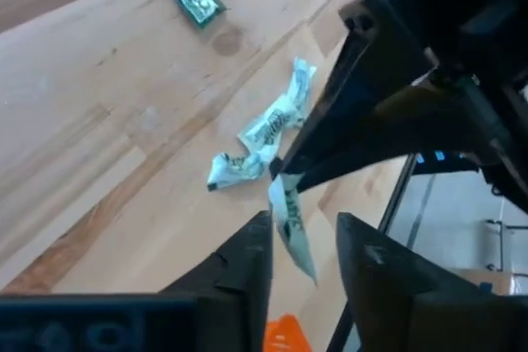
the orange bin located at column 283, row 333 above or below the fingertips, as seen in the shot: Below.
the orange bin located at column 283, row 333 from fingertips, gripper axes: Left: 0.7 cm, then down: 9.4 cm, then forward: 4.7 cm.
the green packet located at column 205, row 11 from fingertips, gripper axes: Left: 6.1 cm, then up: 8.4 cm, then forward: 15.5 cm.
